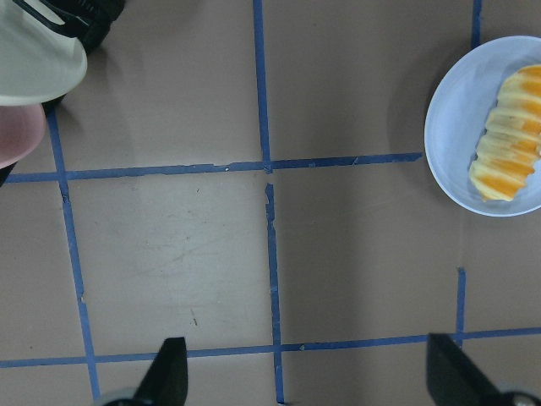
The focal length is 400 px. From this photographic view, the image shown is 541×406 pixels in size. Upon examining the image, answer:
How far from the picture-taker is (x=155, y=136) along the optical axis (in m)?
0.453

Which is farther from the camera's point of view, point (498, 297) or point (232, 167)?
point (498, 297)

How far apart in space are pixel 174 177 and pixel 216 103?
0.325ft

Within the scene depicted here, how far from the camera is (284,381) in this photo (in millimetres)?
537

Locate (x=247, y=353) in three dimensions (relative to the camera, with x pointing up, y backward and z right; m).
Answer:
(-0.200, -0.523, -0.040)

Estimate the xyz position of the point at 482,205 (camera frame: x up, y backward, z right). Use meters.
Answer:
(-0.004, -0.484, 0.251)

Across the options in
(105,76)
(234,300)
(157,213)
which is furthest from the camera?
(234,300)

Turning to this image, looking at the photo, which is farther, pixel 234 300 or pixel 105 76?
pixel 234 300

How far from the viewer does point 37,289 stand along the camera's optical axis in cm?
49.3

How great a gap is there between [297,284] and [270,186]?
0.132m

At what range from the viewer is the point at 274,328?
516mm

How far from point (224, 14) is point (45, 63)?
7.24 inches

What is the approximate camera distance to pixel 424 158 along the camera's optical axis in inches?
18.62

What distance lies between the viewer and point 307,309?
51.2 cm

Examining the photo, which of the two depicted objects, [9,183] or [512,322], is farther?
[512,322]

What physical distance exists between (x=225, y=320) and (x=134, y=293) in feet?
0.391

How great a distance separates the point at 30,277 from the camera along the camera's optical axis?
48.8cm

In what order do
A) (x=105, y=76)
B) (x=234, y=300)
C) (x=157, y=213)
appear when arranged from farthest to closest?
(x=234, y=300) > (x=157, y=213) > (x=105, y=76)

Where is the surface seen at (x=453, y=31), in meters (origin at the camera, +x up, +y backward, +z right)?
(0.189, -0.438, 0.195)

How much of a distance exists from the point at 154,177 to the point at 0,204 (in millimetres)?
185

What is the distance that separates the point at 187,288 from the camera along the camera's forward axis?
1.639ft

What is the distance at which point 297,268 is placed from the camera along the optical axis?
0.499 m

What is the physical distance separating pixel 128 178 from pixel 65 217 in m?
0.092
